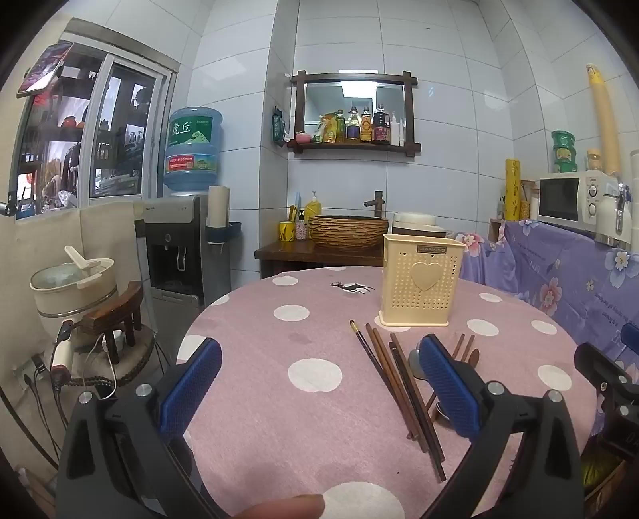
Weighing point (234, 107) against point (336, 446) for camera distance, the nearer is point (336, 446).
Point (481, 336) has a depth from the camera of 35.6cm.
Point (169, 352) is at a depth of 103.3cm.
The camera sees point (513, 255) at a depth of 93.1cm.
Relative to the camera, point (411, 439) sits at a depth of 18.1cm.
Measured from the camera, point (228, 128) is 99.7cm away.
From point (169, 352) to point (513, 255) it is 180.2cm.
Measured in 3D, the distance from point (336, 446) to point (411, 439) is 7.3cm.
